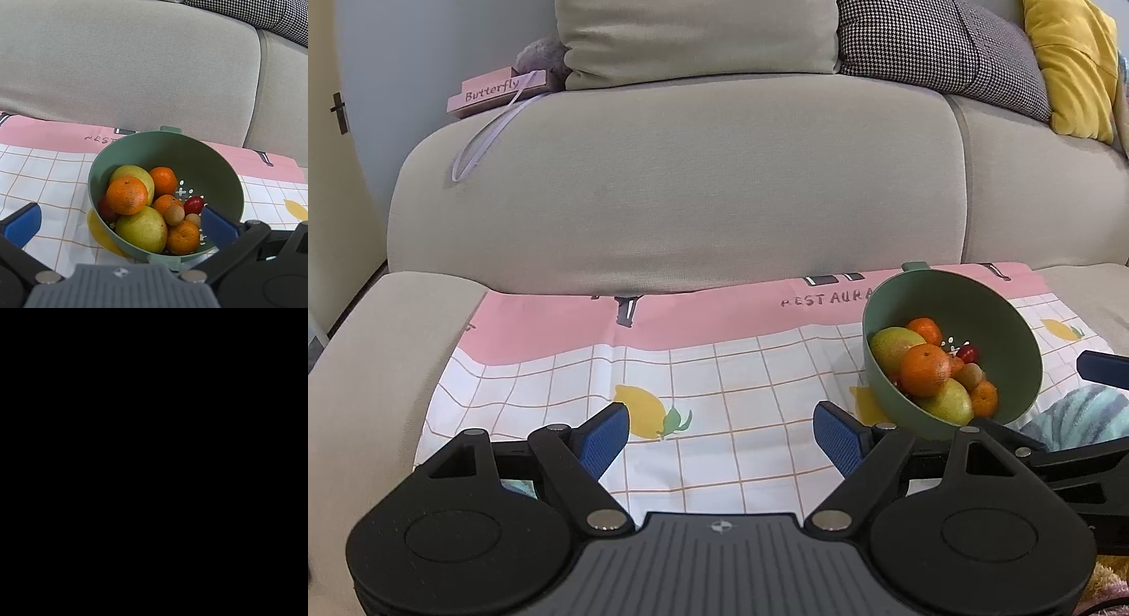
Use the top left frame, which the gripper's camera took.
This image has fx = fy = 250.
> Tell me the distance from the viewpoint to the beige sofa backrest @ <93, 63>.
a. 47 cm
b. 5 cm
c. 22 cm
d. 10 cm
a.
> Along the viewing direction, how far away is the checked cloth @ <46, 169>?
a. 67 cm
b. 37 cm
b.
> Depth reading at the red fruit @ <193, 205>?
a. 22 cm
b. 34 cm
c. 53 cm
b.
